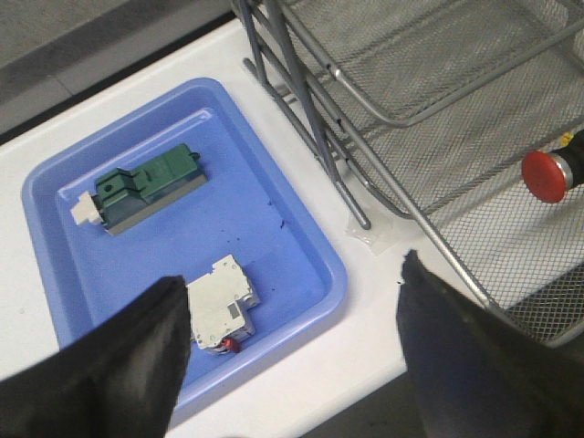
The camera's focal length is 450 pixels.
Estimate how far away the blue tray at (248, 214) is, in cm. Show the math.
Physical size ~ 25.9 cm
Opposite edges: (55, 328), (286, 180)
Apparent size = sqrt((286 - 55)**2 + (328 - 180)**2) = 274 px
Distance = focal length * physical size / apparent size = 450 * 25.9 / 274 = 42.5 cm
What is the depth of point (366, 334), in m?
0.392
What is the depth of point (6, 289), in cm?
48.8
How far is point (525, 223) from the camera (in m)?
0.407
